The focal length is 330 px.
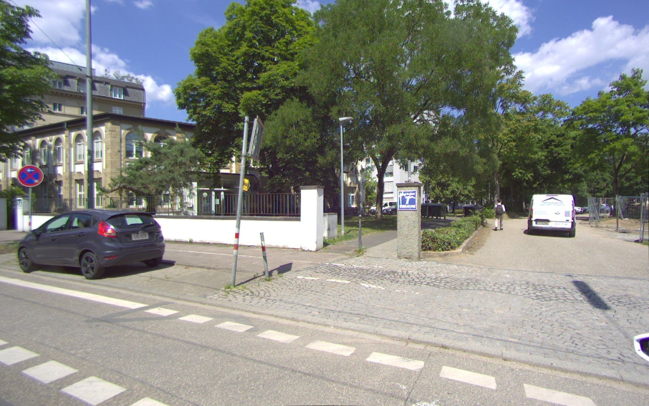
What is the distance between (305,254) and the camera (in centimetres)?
937

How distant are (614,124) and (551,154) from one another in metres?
14.7

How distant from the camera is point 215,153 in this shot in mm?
21705

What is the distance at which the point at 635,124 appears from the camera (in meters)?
26.6

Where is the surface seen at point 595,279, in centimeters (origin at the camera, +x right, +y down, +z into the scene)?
(516, 137, 639)

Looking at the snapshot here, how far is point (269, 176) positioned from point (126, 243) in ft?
56.5

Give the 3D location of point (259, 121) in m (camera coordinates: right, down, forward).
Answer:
(-1.32, -1.56, 6.48)

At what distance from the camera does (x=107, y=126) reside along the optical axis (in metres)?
24.7

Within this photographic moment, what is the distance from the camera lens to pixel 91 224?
23.7 feet

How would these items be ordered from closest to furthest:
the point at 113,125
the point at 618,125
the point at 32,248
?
1. the point at 32,248
2. the point at 113,125
3. the point at 618,125

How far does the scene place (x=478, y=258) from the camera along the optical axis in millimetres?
8617

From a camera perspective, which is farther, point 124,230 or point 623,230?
point 623,230

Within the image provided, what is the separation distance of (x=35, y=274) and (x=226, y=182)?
929 inches

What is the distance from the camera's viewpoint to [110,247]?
279 inches

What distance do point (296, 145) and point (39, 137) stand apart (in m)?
26.9

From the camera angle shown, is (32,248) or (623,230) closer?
(32,248)

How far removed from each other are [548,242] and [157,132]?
27090mm

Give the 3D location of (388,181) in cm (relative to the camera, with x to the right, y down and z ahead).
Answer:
(1218, -465, 6618)

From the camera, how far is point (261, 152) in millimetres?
24174

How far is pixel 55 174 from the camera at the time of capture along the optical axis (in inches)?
1104

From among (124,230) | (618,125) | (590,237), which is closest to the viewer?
(124,230)

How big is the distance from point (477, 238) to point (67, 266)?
1309 cm

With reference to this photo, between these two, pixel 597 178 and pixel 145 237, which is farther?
pixel 597 178
